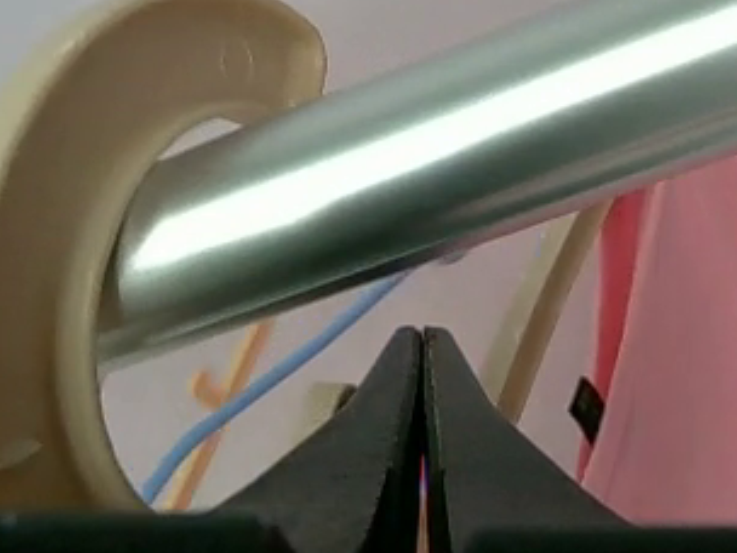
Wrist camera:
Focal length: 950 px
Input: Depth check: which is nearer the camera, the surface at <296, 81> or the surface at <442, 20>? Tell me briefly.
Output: Closer: the surface at <296, 81>
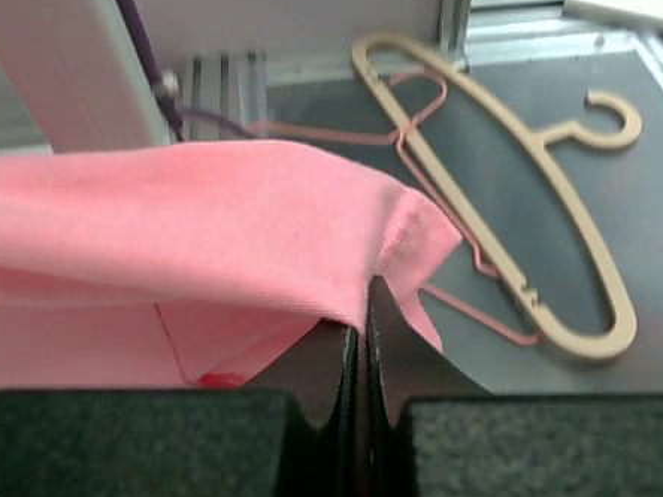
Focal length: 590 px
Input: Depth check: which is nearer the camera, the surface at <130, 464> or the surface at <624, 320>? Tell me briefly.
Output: Closer: the surface at <130, 464>
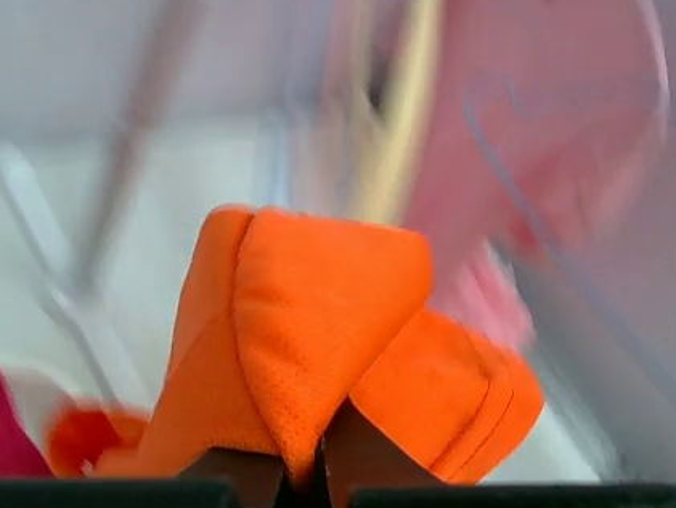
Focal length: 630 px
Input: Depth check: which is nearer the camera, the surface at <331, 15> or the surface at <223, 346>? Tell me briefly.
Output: Closer: the surface at <223, 346>
